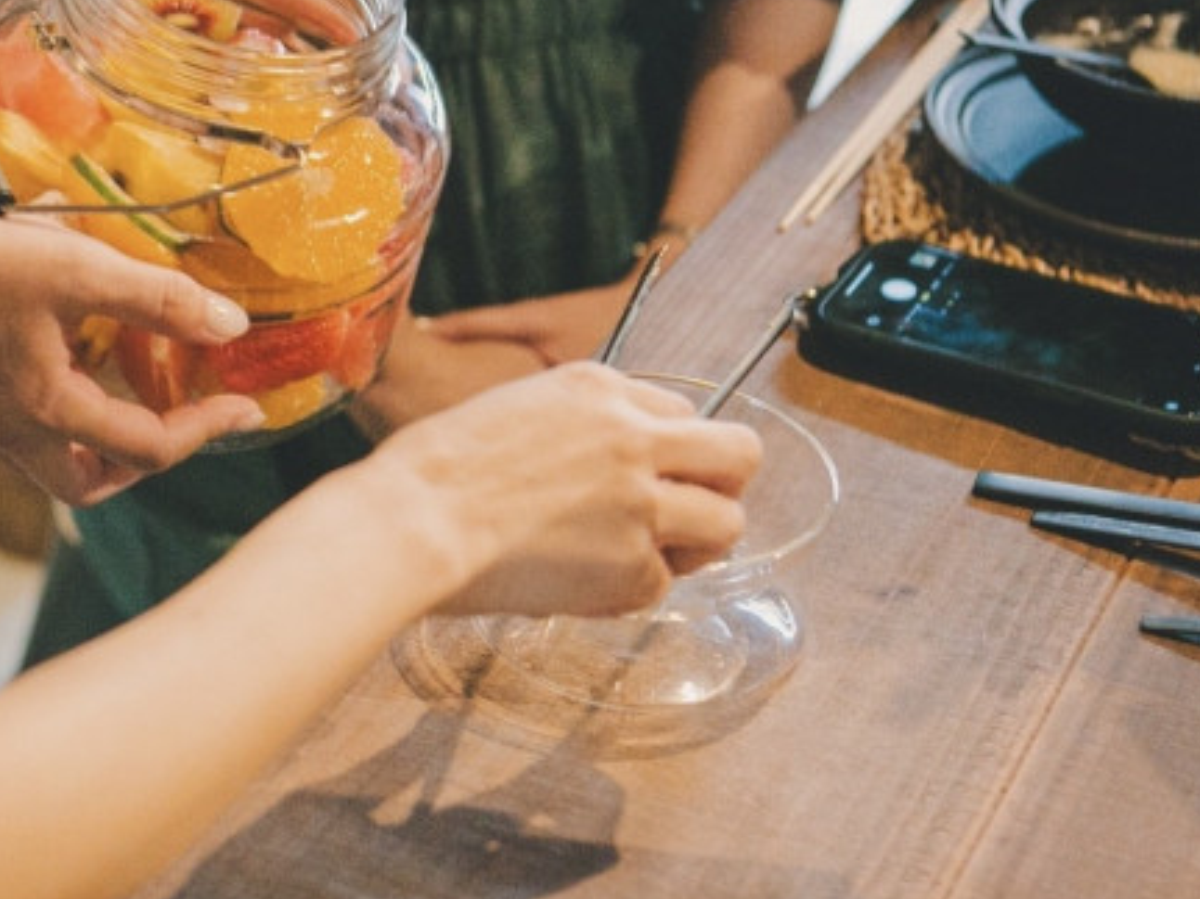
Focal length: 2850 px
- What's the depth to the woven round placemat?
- 100.5 cm
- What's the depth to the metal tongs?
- 91.4 cm
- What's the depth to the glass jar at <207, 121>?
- 82.8 cm
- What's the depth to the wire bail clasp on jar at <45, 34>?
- 86.5 cm
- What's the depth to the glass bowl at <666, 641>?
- 83.6 cm
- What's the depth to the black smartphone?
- 93.3 cm
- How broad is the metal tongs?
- 5.2 cm
